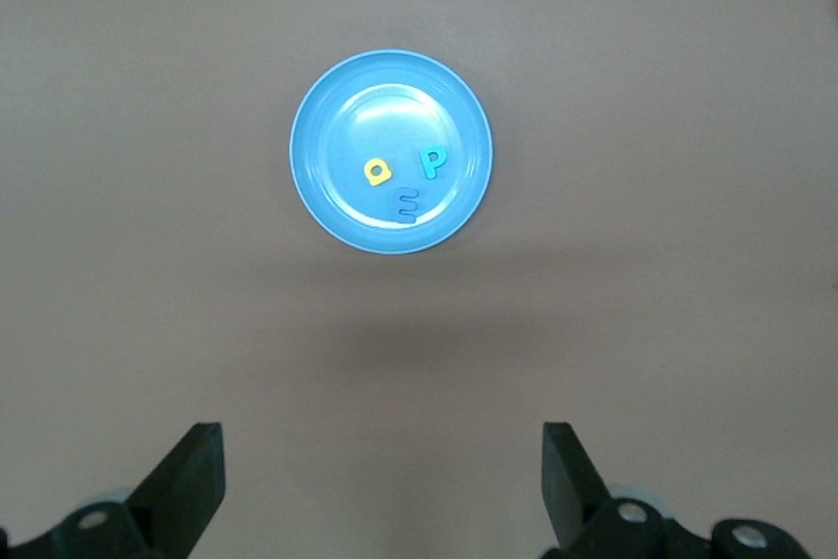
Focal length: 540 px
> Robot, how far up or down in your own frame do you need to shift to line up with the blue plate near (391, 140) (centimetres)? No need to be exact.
up 12 centimeters
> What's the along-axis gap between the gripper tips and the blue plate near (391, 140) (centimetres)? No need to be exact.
about 39 centimeters
